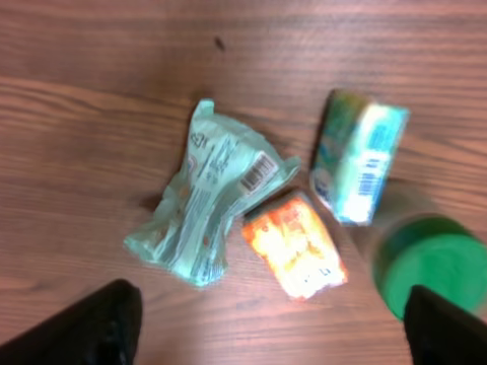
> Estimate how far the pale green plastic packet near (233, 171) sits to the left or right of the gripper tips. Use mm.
left by 23
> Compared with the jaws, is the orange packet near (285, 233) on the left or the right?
right
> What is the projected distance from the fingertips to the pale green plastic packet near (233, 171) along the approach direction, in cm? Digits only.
12.5
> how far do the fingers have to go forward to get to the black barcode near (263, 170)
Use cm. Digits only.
12.8
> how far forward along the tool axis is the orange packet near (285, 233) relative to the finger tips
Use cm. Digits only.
12.5
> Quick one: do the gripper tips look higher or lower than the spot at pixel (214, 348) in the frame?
higher
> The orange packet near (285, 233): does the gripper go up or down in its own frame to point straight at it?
down
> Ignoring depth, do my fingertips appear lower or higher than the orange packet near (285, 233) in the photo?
lower
